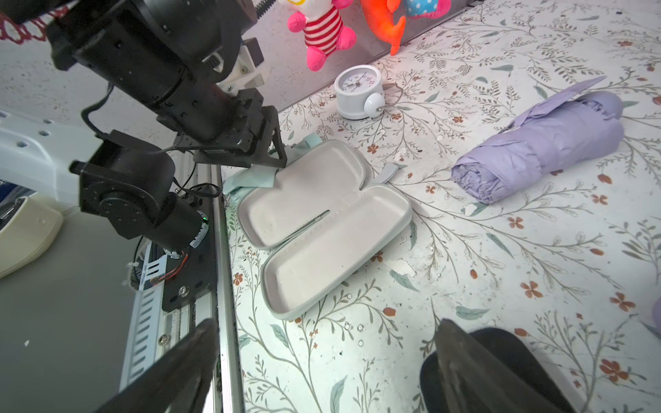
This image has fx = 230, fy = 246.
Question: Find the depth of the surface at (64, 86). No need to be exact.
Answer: About 42 cm

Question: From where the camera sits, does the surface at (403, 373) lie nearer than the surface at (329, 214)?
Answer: Yes

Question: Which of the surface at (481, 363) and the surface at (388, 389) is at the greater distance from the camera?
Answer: The surface at (388, 389)

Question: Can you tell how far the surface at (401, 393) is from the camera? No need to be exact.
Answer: About 18 cm

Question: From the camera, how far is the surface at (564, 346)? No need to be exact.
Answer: About 17 cm

